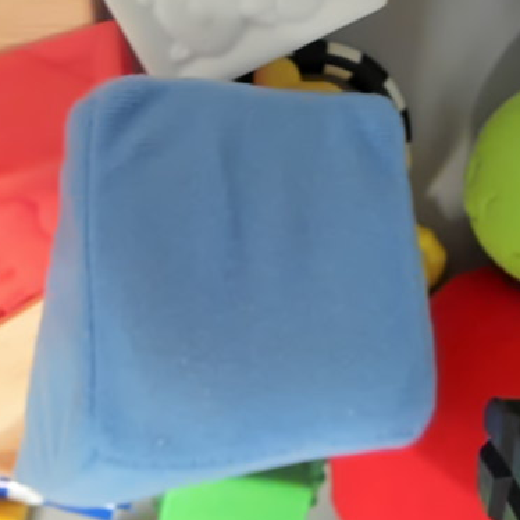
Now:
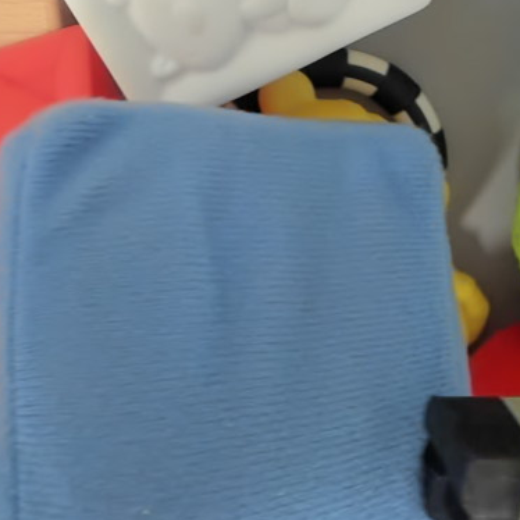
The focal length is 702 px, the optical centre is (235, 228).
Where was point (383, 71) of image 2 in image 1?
[357, 60]
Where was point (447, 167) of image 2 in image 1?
[410, 141]
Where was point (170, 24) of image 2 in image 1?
[185, 19]
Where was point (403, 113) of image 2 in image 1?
[374, 94]
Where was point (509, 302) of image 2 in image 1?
[463, 255]
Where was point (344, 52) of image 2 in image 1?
[322, 43]
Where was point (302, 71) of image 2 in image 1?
[290, 58]
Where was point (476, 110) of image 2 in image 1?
[435, 93]
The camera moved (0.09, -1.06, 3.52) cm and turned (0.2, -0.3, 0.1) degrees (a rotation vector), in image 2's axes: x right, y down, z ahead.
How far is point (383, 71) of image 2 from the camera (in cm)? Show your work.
In image 1: (357, 60)
Lens distortion: small
Corrected for the turn = (357, 60) rotated by (-0.2, 0.3, -0.1) degrees = (360, 62)
Parallax in x = 360 − 383 = -23 px
Pixels from centre = 360 − 235 = 125 px
Depth = (focal length × move right − pixels from centre × move ahead) / parallax = (702 × 0.09 − 125 × 3.52) / (-23) = (63.18 − 440) / (-23) = -376.82 / (-23) = 16.4 cm
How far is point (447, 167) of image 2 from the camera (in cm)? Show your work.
In image 1: (410, 141)
Lens distortion: small
Corrected for the turn = (410, 141) rotated by (-0.2, 0.3, -0.1) degrees = (414, 143)
Parallax in x = 414 − 447 = -33 px
Pixels from centre = 414 − 235 = 179 px
Depth = (focal length × move right − pixels from centre × move ahead) / parallax = (702 × 0.09 − 179 × 3.52) / (-33) = (63.18 − 630.08) / (-33) = -566.9 / (-33) = 17.2 cm
